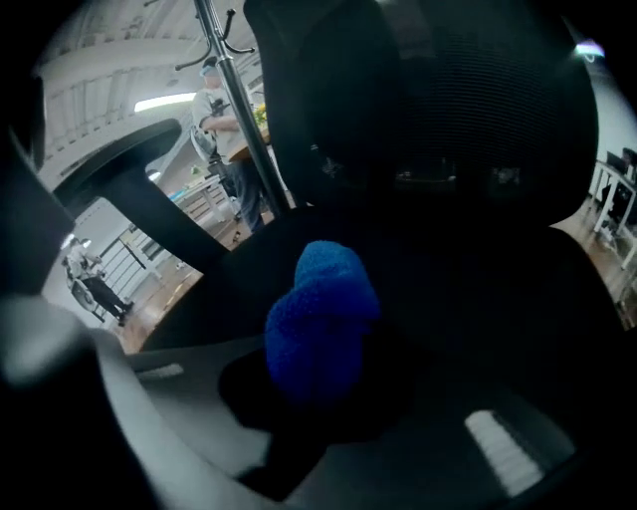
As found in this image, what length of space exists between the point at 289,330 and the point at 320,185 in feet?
0.74

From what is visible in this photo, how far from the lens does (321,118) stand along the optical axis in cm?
14.6

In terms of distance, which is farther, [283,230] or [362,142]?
[283,230]

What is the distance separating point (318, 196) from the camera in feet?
0.83

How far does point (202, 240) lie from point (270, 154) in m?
0.33

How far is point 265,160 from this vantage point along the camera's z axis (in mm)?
373

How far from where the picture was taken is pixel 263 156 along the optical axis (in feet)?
1.20

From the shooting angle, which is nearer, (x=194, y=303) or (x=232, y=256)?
(x=194, y=303)

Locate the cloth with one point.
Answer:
[320,314]

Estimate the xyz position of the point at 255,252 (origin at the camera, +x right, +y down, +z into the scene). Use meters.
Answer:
(-0.093, -0.002, 0.206)

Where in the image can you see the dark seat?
(489, 298)

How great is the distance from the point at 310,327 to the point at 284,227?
200 mm

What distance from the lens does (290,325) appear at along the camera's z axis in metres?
0.06

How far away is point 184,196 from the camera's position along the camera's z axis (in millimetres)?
1503

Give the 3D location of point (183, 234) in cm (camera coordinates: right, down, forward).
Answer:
(-19.4, -2.7, 16.9)

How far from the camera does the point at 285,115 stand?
15.8 cm

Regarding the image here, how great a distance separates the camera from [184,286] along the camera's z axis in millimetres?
1186
